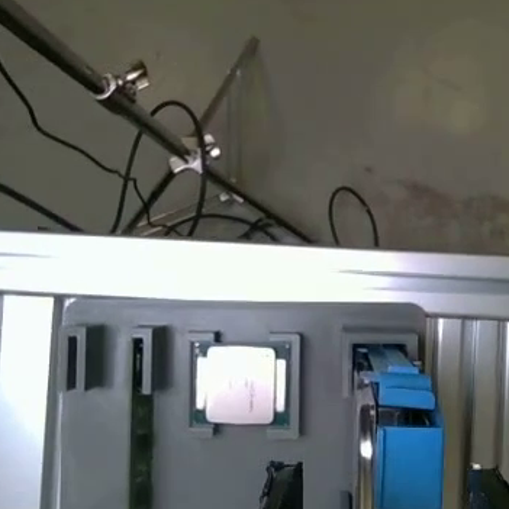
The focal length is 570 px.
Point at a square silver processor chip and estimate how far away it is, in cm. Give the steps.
Pixel: (238, 383)
Endpoints: (196, 385), (283, 385)
Size in pixels = 283 - 196 = 87 px
Actual size ≈ 4.8 cm
Depth = focal length × actual size / size in pixels = 570 × 4.8 / 87 = 31.4 cm
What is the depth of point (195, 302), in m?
0.327
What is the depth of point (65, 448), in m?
0.322
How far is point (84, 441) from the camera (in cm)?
32.2
